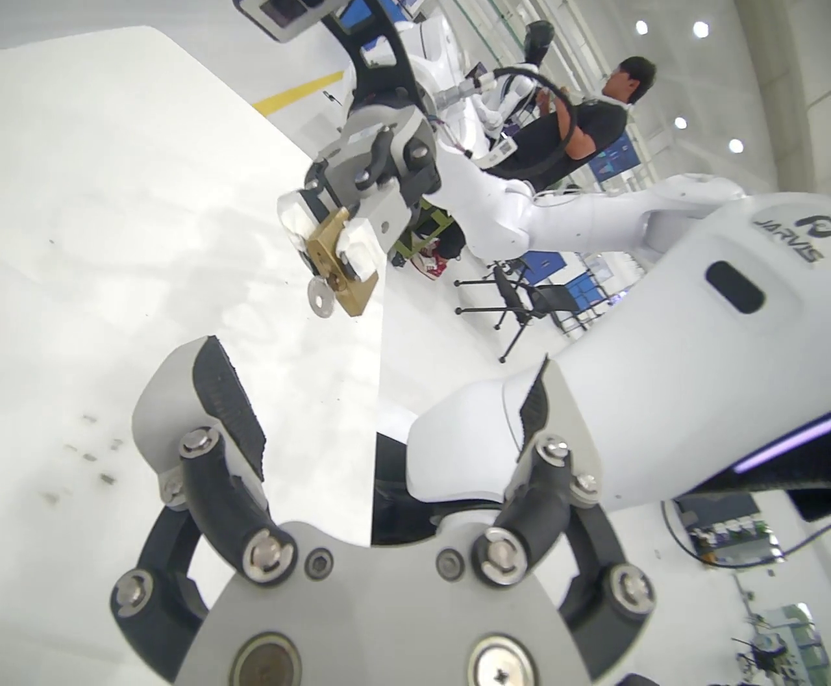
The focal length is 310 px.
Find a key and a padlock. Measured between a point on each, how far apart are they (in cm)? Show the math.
Key: at (319, 298), depth ≈ 13.6 cm
Padlock: at (341, 274), depth ≈ 14.3 cm
Gap in the image plane ≈ 1.5 cm
Depth gap = 14.3 − 13.6 = 0.7 cm
Total distance = √(gap in the image plane² + depth gap²) = √(1.5² + 0.7²) = 1.7 cm
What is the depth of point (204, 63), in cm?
173.4
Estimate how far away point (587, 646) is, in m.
0.053
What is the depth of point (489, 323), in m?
3.201
